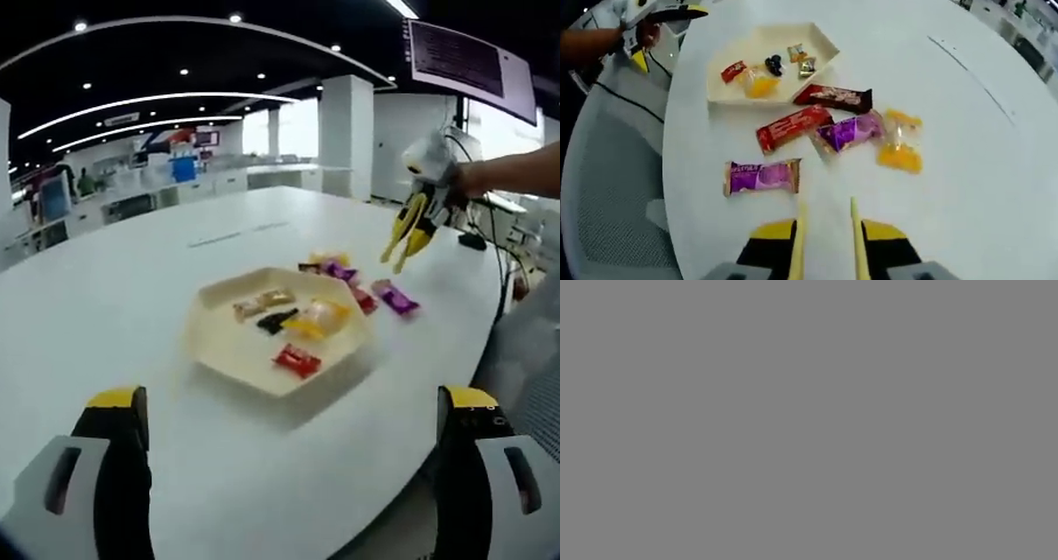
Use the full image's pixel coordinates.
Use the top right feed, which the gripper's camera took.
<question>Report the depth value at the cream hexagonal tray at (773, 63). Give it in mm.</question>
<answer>roughly 260 millimeters</answer>
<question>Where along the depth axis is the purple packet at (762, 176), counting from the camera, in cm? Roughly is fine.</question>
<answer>roughly 17 centimeters</answer>
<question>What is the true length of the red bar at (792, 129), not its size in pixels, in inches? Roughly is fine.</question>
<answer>roughly 4 inches</answer>
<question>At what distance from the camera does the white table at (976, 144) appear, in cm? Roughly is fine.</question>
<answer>roughly 21 centimeters</answer>
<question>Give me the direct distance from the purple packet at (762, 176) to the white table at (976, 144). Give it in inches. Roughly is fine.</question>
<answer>roughly 11 inches</answer>
